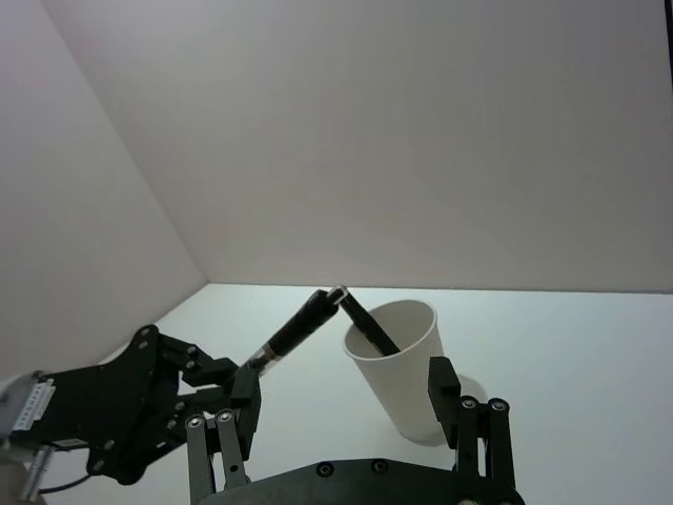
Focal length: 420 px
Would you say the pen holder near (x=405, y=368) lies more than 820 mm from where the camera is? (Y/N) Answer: N
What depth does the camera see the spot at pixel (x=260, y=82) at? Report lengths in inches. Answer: I'd say 24.0 in.
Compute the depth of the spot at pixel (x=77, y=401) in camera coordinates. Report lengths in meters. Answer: Somewhere near 0.256 m.
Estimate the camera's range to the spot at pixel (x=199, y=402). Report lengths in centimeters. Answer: 24.0 cm from the camera.
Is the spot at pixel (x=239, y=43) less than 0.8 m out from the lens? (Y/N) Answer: Y
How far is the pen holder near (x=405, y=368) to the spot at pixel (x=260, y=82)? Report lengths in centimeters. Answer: My estimate is 46.8 cm.
